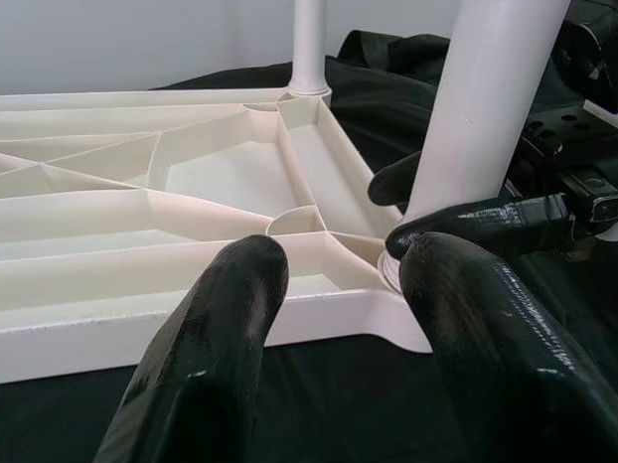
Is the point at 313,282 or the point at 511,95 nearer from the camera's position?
the point at 511,95

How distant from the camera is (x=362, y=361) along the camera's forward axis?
197mm

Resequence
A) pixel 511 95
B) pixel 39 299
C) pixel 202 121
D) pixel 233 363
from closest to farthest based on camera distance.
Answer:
1. pixel 233 363
2. pixel 511 95
3. pixel 39 299
4. pixel 202 121

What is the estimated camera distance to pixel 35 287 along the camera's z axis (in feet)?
0.671

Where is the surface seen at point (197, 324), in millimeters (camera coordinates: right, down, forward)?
(-17, 15, 64)

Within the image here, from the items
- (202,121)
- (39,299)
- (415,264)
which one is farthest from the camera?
(202,121)

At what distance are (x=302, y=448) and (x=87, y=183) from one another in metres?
0.203

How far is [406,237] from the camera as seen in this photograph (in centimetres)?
16.8

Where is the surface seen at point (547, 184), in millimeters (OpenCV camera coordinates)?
(94, -18, 160)

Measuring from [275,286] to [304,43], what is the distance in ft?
1.205

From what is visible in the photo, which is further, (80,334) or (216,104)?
(216,104)

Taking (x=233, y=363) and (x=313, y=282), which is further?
(x=313, y=282)

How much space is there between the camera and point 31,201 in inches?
9.29

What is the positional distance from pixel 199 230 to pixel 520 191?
17.5 centimetres

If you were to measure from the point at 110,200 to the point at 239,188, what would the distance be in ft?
0.304

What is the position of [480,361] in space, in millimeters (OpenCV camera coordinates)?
(27, 21, 65)

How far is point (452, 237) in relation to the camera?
8.9 centimetres

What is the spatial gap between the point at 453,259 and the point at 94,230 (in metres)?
0.234

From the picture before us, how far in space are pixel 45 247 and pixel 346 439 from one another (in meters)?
0.201

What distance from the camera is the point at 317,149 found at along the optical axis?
35.7cm

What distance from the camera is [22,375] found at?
0.615 ft

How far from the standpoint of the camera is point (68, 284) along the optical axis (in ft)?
0.680

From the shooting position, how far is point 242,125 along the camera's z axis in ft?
1.223
